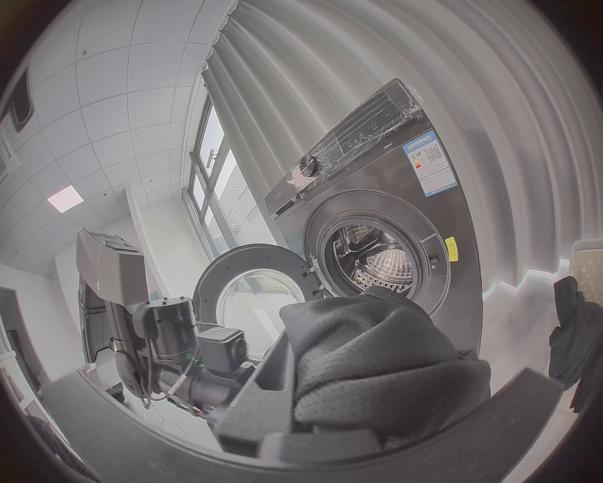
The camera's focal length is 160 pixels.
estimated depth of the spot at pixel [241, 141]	117.0 centimetres
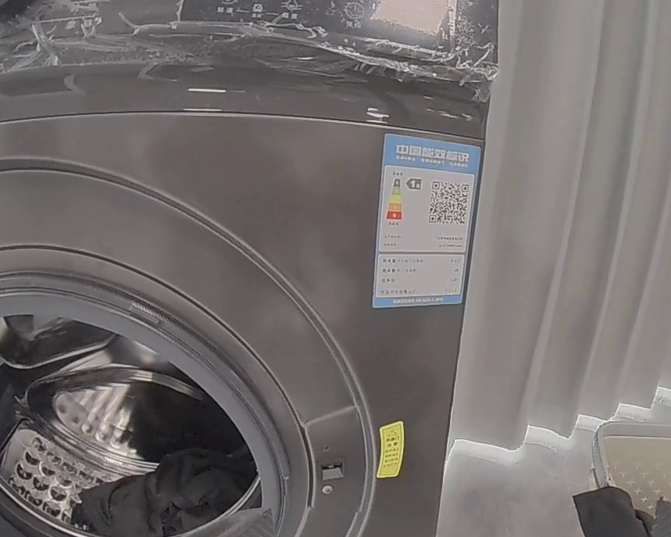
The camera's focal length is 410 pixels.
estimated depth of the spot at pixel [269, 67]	21.3 centimetres
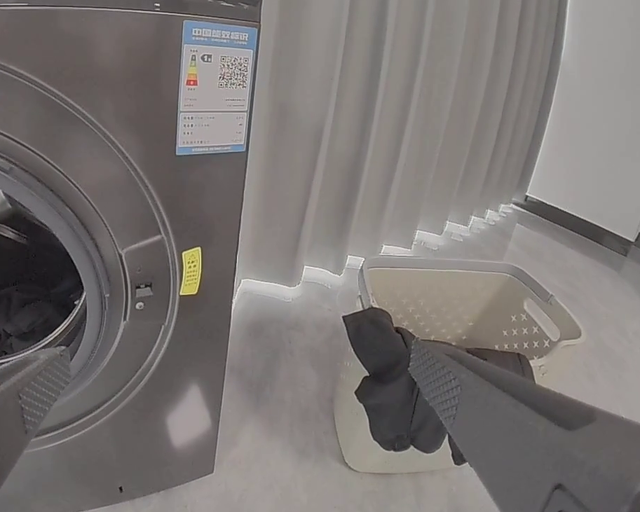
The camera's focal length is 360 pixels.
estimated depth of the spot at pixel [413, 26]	94.7 centimetres
